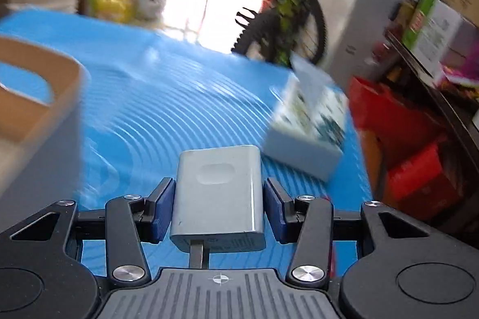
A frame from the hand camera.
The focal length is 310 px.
> I'd like to know the width of the white charger block. Tell me briefly.
3.5 cm
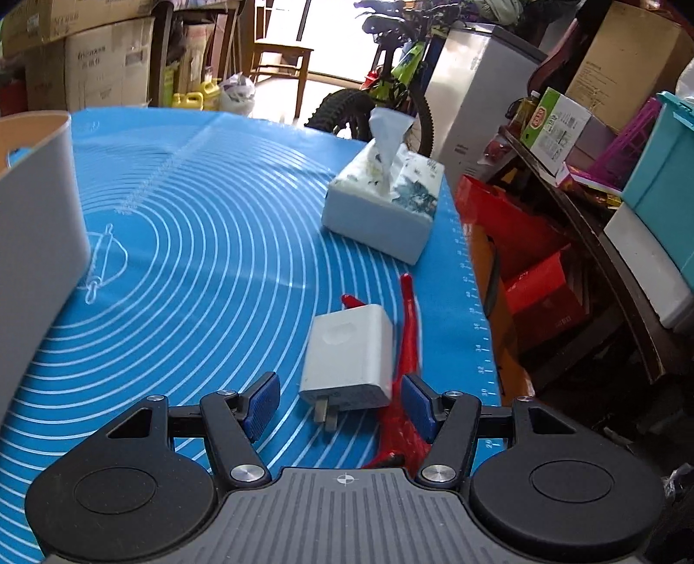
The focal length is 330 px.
> I'd like to know the width of the white plastic plug-in charger. Tell me briefly.
4.7 cm
